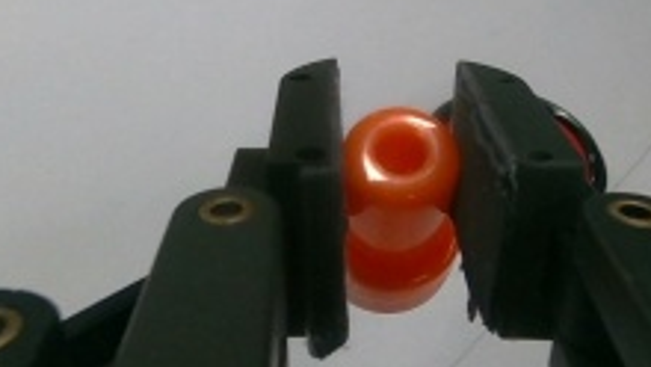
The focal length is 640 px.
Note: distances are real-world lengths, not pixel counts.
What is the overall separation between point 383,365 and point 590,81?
168 mm

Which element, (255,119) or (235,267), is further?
(255,119)

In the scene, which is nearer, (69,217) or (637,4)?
(69,217)

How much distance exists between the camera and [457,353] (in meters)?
0.20

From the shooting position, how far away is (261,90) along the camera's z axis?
0.866 ft

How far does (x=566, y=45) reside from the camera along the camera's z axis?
296 mm

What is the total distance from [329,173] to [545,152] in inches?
1.13

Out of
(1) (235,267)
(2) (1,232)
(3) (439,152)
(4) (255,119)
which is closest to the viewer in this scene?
(1) (235,267)

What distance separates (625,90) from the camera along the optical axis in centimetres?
27.9

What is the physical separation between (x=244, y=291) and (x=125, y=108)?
20.6 centimetres

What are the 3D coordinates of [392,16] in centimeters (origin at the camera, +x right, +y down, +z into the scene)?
(3.2, -7.9, 30.1)

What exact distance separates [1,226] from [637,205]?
0.20m

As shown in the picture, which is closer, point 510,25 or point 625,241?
point 625,241

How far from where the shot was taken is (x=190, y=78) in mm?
267

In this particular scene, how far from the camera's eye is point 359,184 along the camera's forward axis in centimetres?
10.2

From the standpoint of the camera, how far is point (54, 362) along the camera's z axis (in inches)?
2.49

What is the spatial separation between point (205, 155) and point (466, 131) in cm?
15.5

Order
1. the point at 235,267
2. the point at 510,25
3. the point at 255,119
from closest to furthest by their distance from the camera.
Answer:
the point at 235,267, the point at 255,119, the point at 510,25

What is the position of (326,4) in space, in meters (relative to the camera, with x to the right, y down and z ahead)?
(0.001, -0.085, 0.305)

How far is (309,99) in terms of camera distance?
3.87 inches

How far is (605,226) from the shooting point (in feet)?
0.24

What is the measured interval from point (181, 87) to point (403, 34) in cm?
10.3

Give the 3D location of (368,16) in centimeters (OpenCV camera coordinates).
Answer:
(2.0, -7.8, 30.0)
